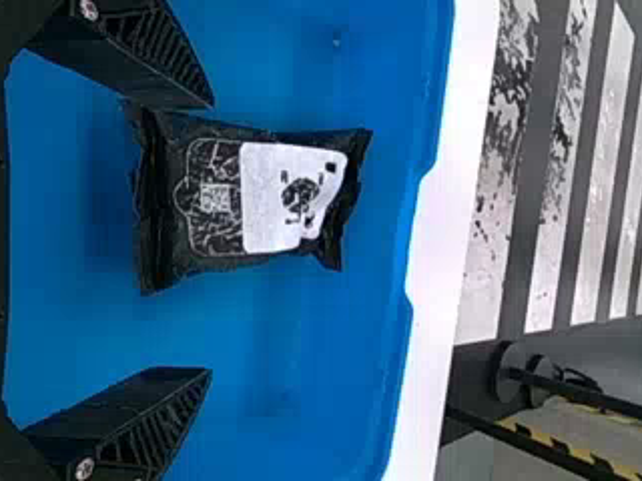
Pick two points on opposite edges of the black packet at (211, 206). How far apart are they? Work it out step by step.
Real size ≈ 11.5 cm
Endpoints: (136, 197), (345, 222)
Size in pixels = √((345 - 136)² + (222 - 197)²) = 210 px
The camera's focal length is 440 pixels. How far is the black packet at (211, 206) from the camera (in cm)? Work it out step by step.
Depth = focal length × real size / size in pixels = 440 × 11.5 / 210 = 24.1 cm
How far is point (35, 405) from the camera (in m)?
0.20
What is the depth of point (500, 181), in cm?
204.2
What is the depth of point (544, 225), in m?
2.47
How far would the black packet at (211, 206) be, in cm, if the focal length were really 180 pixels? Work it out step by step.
Depth = focal length × real size / size in pixels = 180 × 11.5 / 210 = 9.9 cm
